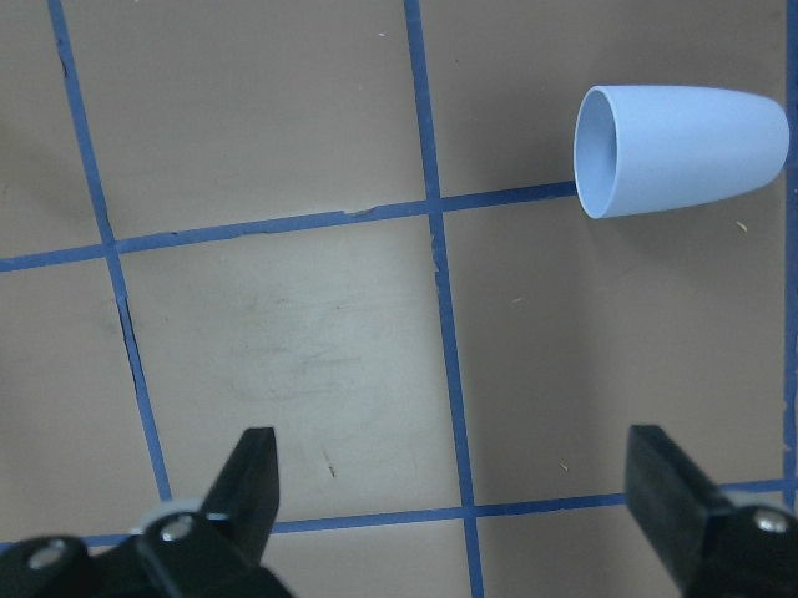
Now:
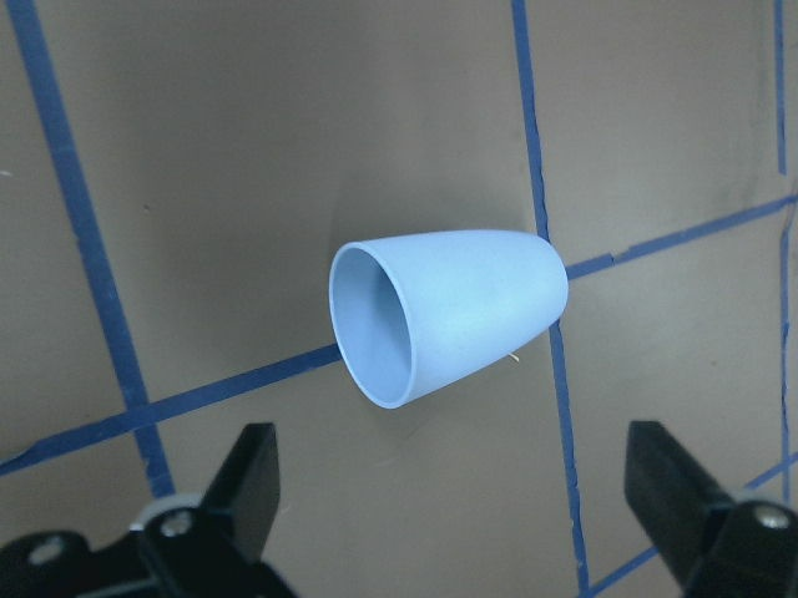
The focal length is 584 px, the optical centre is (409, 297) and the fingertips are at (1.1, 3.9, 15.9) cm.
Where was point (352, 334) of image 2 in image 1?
[588, 169]
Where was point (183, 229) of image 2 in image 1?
[479, 78]
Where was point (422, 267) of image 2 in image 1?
[642, 103]
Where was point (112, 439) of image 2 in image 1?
[416, 216]
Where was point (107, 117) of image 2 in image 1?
out of view
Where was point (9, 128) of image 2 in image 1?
[386, 6]
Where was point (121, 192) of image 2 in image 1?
[443, 50]
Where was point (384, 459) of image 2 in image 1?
[602, 285]
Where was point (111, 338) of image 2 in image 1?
[424, 148]
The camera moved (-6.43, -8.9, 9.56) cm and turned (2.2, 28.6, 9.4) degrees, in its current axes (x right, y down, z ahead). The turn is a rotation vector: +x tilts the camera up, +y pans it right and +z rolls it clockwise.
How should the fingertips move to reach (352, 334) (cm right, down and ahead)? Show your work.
Match in image 1: (588, 169)
Lens distortion: small
Corrected for the turn = (588, 169) rotated by (-2.2, -28.6, -9.4) degrees = (270, 192)
Disparity in y = 192 − 334 = -142 px
Pixels from centre = 192 − 297 = -105 px
Depth = (focal length × move down − pixels from centre × move ahead) / disparity = (584 × (-8.9) − (-105) × 9.56) / (-142) = (-5197.6 − (-1003.8)) / (-142) = -4193.8 / (-142) = 29.5 cm
Right of the camera = (x − centre x) × depth / focal length = (352 − 409) × 29.5 / 584 = -2.9 cm
Down from the camera = (y − centre y) × depth / focal length = (334 − 297) × 29.5 / 584 = 1.9 cm
From the fingertips = (right, down, depth) − fingertips = (-2.9, 1.9, 29.5) − (1.1, 3.9, 15.9) = (-4.0, -2.0, 13.6) cm
Would the fingertips close on that exact spot? no
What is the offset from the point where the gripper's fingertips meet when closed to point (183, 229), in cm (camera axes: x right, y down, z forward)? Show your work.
Match in image 1: (479, 78)
Lens distortion: small
Corrected for the turn = (479, 78) rotated by (-2.2, -28.6, -9.4) degrees = (139, 103)
Disparity in y = 103 − 229 = -126 px
Pixels from centre = 103 − 297 = -194 px
Depth = (focal length × move down − pixels from centre × move ahead) / disparity = (584 × (-8.9) − (-194) × 9.56) / (-126) = (-5197.6 − (-1854.64)) / (-126) = -3342.96 / (-126) = 26.5 cm
Right of the camera = (x − centre x) × depth / focal length = (183 − 409) × 26.5 / 584 = -10.3 cm
Down from the camera = (y − centre y) × depth / focal length = (229 − 297) × 26.5 / 584 = -3.1 cm
From the fingertips = (right, down, depth) − fingertips = (-10.3, -3.1, 26.5) − (1.1, 3.9, 15.9) = (-11.4, -7.0, 10.6) cm
Would the fingertips close on that exact spot? no
